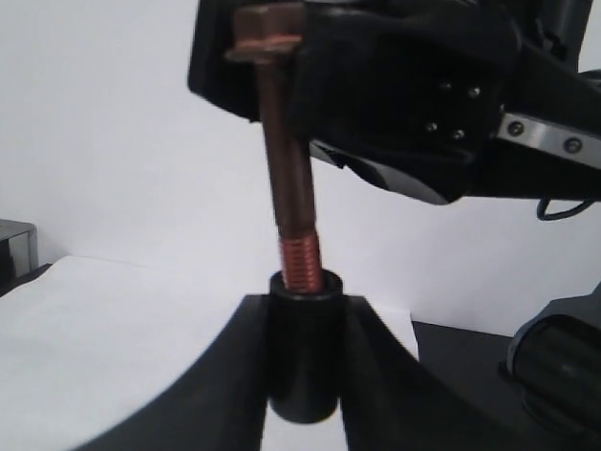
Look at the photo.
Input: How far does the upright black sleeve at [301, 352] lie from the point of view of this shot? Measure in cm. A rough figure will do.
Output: 10
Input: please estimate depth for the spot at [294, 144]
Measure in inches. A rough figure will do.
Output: 4
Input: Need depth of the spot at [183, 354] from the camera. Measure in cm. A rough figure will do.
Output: 58
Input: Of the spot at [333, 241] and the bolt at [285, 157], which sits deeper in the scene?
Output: spot at [333, 241]
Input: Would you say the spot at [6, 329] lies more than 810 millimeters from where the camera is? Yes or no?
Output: no
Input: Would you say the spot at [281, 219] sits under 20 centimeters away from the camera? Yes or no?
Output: yes
